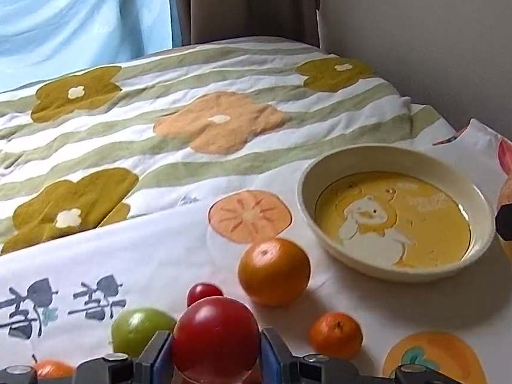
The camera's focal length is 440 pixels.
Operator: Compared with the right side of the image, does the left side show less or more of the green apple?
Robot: more
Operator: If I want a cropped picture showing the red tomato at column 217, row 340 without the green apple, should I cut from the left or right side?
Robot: left
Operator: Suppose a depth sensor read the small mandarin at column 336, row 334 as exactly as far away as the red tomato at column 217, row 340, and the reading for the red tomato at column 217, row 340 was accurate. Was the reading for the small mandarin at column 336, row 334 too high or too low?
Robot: too low
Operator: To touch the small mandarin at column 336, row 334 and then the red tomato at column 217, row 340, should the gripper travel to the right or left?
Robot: left
